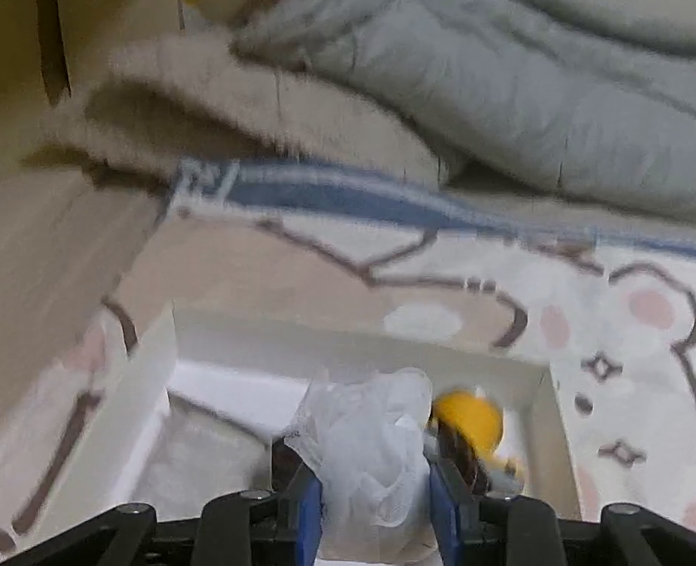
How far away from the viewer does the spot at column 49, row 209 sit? The spot at column 49, row 209 appears at a camera distance of 22.9 inches.
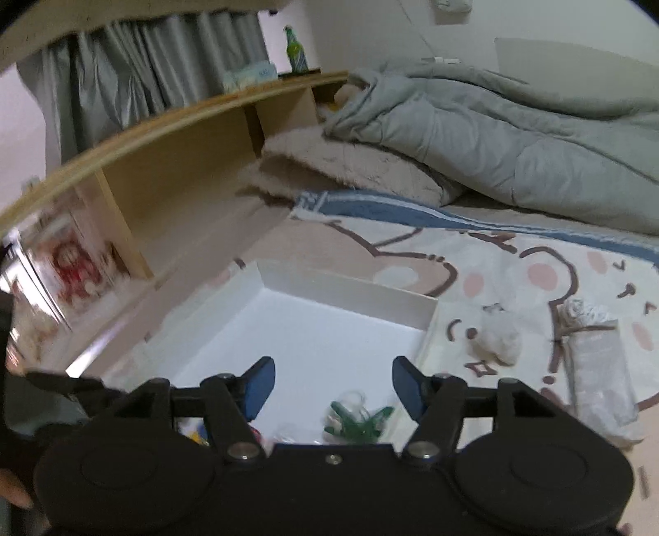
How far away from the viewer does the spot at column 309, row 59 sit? The spot at column 309, row 59 appears at a camera distance of 40.3 inches.
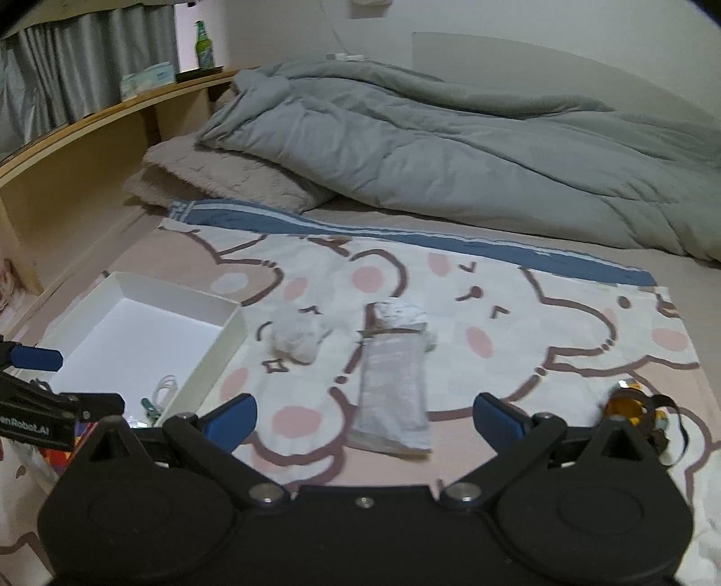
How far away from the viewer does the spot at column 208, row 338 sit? The spot at column 208, row 338 appears at a camera distance of 16.1 inches.
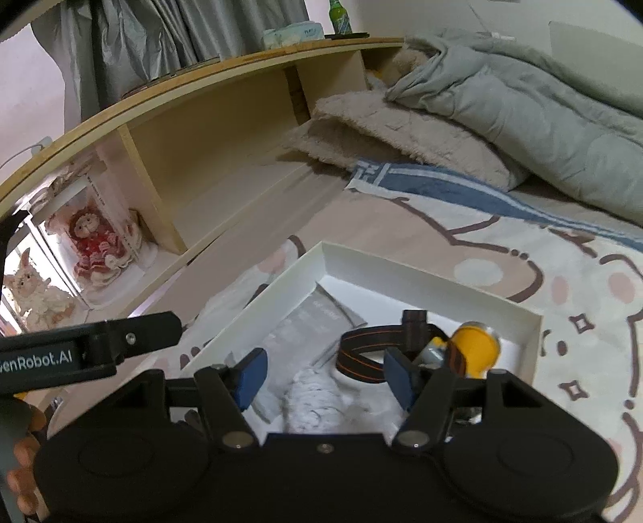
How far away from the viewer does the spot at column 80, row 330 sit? The spot at column 80, row 330 appears at a camera distance of 3.3 inches.
